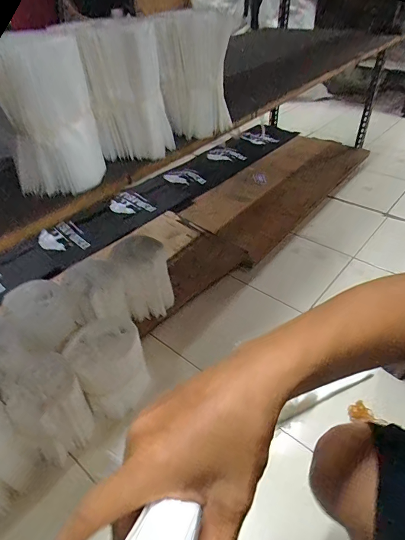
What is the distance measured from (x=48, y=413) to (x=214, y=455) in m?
0.503

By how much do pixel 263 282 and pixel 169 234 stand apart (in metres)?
0.432

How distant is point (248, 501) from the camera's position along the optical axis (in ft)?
0.652

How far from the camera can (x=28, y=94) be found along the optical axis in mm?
411

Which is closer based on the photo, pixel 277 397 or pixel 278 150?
pixel 277 397

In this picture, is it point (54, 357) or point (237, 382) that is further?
point (54, 357)

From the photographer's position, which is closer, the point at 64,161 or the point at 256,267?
the point at 64,161

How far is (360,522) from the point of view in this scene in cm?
35.1

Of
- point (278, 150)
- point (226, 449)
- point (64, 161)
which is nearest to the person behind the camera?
point (226, 449)

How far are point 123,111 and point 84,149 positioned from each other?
0.309 feet

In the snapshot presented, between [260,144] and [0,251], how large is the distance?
1395 millimetres

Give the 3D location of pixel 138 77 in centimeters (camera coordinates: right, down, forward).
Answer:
(-9.1, -27.2, 50.3)

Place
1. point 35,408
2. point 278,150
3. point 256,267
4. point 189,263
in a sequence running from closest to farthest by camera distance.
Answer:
point 35,408 < point 189,263 < point 256,267 < point 278,150

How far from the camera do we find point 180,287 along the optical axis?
3.436 ft

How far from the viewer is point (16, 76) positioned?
1.298ft

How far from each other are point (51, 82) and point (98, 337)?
43.4 cm

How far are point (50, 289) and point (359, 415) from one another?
0.684 m

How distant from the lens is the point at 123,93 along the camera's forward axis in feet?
1.676

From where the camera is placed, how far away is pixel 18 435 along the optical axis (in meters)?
0.584

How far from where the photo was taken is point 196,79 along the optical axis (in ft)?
1.933

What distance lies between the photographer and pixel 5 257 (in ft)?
3.640

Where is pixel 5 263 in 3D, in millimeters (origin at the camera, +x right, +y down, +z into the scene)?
(-614, -21, 1107)

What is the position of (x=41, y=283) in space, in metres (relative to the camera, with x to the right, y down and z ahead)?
(-0.346, 0.029, 0.767)
